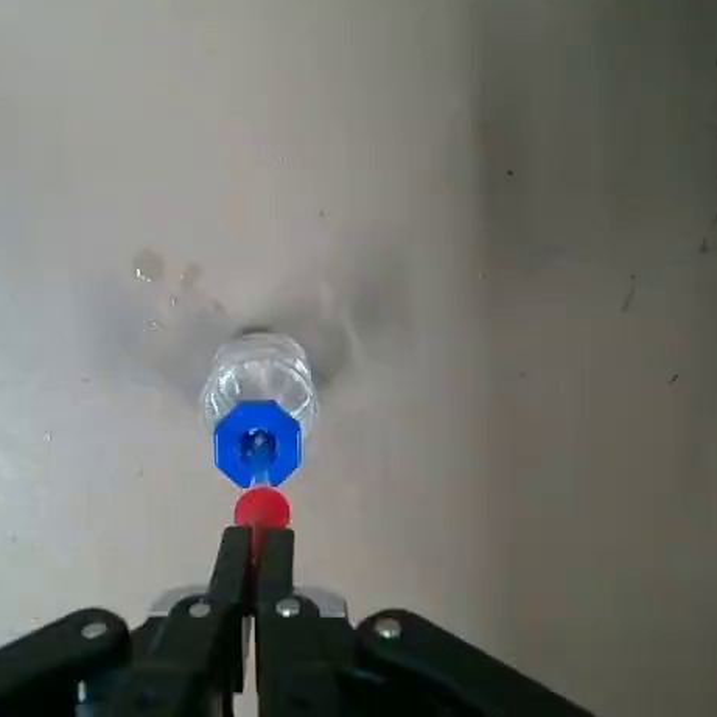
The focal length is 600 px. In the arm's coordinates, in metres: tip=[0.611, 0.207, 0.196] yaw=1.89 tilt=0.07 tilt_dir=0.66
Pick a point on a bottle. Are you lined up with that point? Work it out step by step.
Bottle: pixel (258, 394)
Spot straight below the gripper: (268, 443)
Gap right in the picture ≈ -0.004 m
Gap up in the picture ≈ 0.014 m
Picture right, in the arm's axes = (cos(yaw), sin(yaw)) = (cos(1.89), sin(1.89)) = (-0.314, 0.949)
Picture up, in the arm's axes = (-sin(yaw), cos(yaw)) = (-0.949, -0.314)
Move = gap right * picture right + gap up * picture up = -0.004 * (-0.314, 0.949) + 0.014 * (-0.949, -0.314) = (-0.012, -0.008) m
New position = tip + move = (0.611, 0.207) + (-0.012, -0.008) = (0.599, 0.199) m
Distance to move = sqrt((-0.012)^2 + (-0.008)^2) = 0.014 m
Lined up (within 0.02 m)? 0.014 < 0.02, so yes
